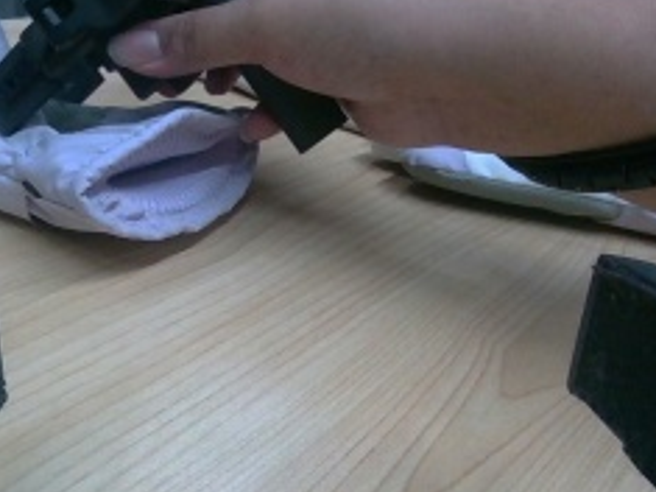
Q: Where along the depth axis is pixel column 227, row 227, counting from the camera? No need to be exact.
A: About 26 cm.
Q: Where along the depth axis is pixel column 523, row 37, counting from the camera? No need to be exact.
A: About 19 cm.
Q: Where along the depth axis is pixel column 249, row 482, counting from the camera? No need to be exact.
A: About 15 cm.
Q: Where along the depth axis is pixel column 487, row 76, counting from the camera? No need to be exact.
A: About 20 cm.
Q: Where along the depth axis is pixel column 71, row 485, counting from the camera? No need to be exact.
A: About 14 cm.
